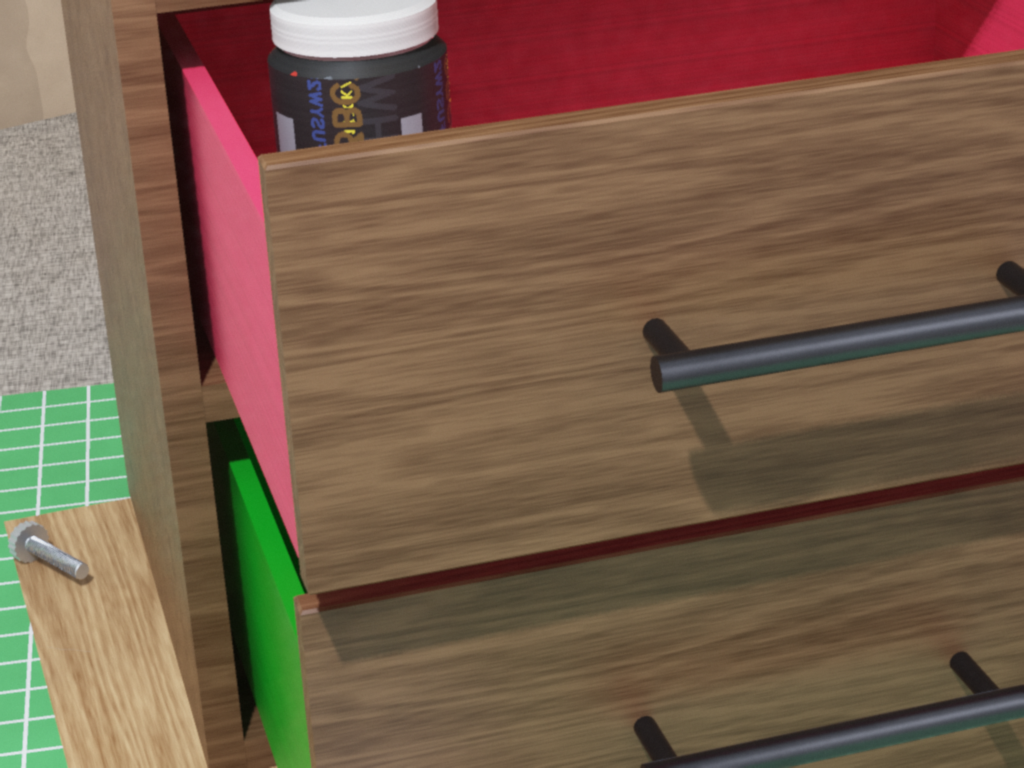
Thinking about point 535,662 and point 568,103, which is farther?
point 568,103

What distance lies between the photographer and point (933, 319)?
2.172ft

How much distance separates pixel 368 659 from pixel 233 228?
0.15 metres

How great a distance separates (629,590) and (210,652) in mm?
206

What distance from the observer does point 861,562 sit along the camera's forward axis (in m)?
0.76

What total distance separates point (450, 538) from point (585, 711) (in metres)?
0.10

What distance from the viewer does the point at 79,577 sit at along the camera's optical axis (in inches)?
40.56

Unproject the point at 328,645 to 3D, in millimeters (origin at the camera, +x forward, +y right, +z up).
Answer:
(714, -58, -83)

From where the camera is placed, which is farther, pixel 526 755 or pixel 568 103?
pixel 568 103

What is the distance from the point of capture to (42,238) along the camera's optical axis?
3.36 meters

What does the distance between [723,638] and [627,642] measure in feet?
0.11

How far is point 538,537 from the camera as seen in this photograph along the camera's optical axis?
0.69 metres

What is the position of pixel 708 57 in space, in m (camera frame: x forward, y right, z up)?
(0.936, 0.082, 0.136)

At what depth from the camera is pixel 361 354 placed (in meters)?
0.65

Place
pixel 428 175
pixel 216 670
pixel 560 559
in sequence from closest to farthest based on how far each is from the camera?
pixel 428 175
pixel 560 559
pixel 216 670

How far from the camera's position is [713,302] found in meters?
0.68

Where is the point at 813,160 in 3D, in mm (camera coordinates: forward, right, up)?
(668, 89, 66)

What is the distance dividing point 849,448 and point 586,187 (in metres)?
0.13

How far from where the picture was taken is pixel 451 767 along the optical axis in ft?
2.44

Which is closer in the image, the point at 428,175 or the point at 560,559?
the point at 428,175

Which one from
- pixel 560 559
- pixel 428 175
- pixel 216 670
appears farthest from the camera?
pixel 216 670

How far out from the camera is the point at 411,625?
2.359ft

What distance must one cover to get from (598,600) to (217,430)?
0.22 metres
